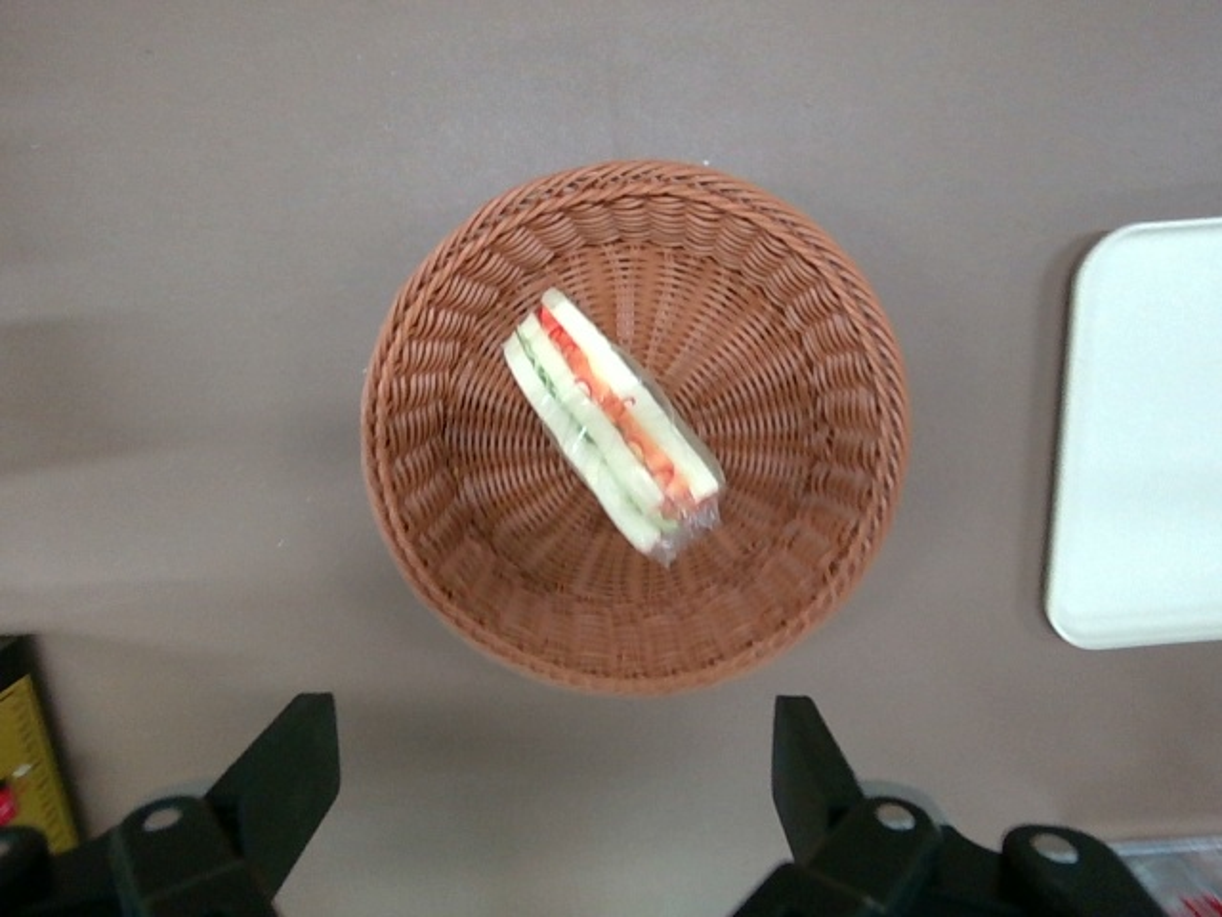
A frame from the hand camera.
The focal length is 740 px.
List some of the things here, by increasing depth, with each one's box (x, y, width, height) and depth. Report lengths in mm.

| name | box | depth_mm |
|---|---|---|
| clear plastic package | [502, 288, 224, 277] | 330 |
| brown wicker basket | [363, 160, 544, 533] | 420 |
| white plastic tray | [1046, 218, 176, 430] | 471 |

